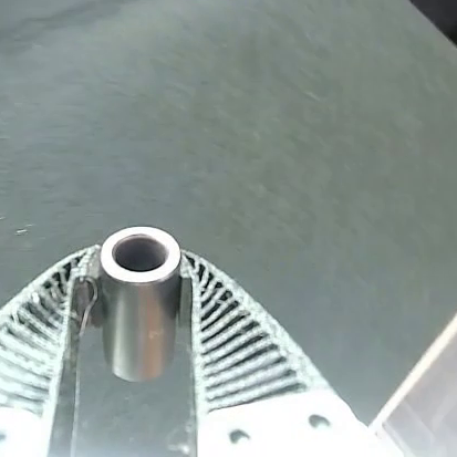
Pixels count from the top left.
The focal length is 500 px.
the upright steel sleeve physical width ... 2 centimetres
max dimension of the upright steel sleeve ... 4 centimetres
